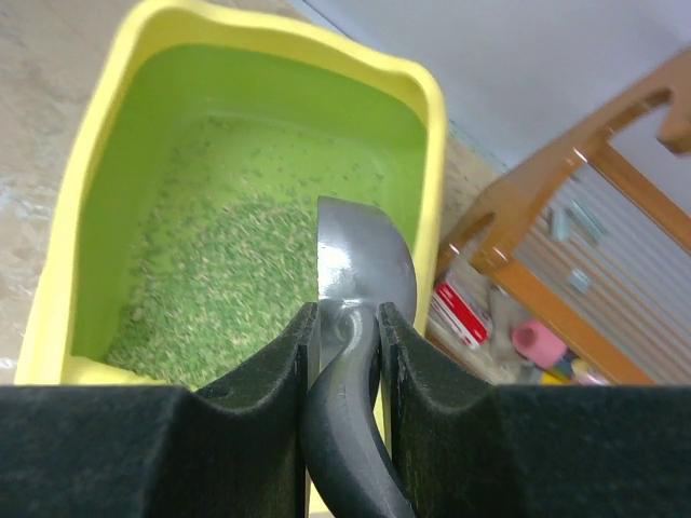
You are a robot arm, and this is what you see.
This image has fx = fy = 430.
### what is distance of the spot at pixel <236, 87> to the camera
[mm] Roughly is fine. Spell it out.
three hundred ninety-nine millimetres

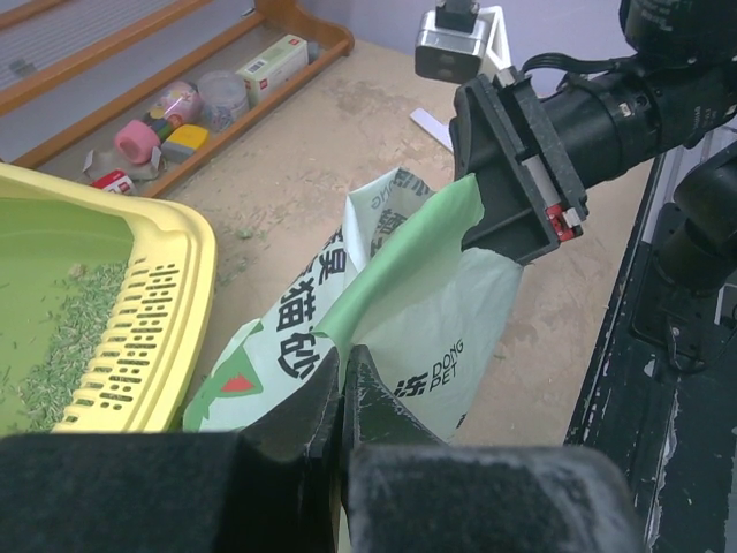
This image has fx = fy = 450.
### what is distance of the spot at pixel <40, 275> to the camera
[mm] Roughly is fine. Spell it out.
four hundred fifty-seven millimetres

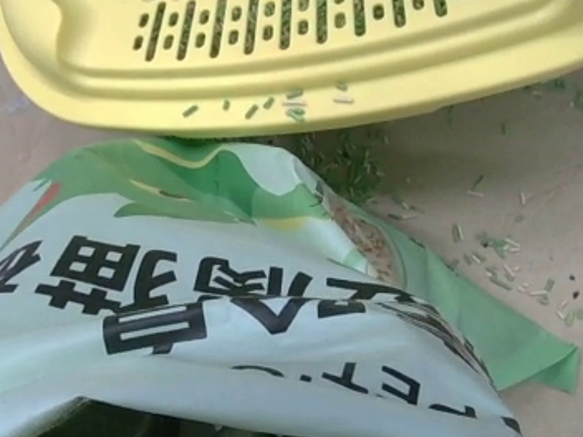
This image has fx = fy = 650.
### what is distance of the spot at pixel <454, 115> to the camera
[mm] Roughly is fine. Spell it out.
three hundred four millimetres

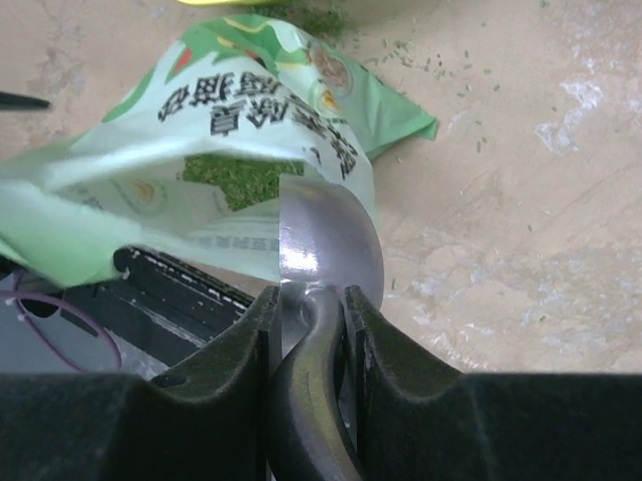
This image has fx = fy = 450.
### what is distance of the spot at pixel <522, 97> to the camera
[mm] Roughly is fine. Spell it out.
three hundred seventy-five millimetres

